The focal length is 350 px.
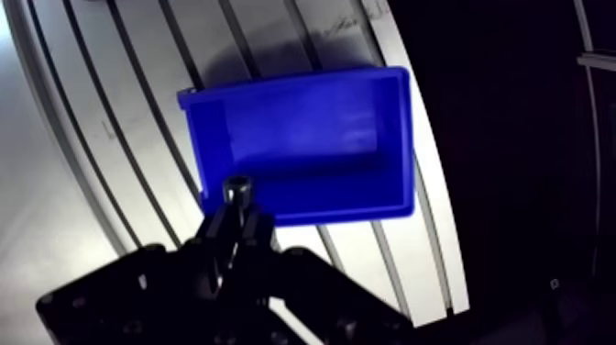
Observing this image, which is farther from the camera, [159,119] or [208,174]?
[159,119]

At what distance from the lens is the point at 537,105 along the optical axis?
3.689ft

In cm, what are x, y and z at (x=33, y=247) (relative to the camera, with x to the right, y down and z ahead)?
(-36.6, 8.8, 36.5)

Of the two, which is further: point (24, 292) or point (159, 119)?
point (24, 292)

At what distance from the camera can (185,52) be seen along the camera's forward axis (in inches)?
11.18

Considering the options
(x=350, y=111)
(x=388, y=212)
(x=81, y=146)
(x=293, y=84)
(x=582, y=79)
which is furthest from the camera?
(x=582, y=79)

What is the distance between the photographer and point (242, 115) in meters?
0.296

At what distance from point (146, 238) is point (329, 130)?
0.227 metres

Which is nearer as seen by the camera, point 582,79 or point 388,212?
point 388,212

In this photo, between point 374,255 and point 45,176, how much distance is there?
0.377 meters

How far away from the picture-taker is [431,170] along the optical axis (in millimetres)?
304

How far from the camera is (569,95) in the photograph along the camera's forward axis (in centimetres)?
109.5

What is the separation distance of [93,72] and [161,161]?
11.9cm

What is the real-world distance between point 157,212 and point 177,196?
0.034m

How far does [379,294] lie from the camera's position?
35.9 centimetres

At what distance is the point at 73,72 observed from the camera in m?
0.289

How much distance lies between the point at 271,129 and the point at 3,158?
13.78 inches

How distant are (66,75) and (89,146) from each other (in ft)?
0.263

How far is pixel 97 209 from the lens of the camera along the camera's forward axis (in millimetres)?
343

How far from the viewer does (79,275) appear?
37.4 cm

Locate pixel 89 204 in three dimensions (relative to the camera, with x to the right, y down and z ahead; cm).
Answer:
(-23.6, 2.4, 33.4)

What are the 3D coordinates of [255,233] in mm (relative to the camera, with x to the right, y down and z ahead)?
(-20, 21, 143)

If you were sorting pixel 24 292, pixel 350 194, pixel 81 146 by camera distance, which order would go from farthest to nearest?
pixel 24 292 > pixel 81 146 > pixel 350 194
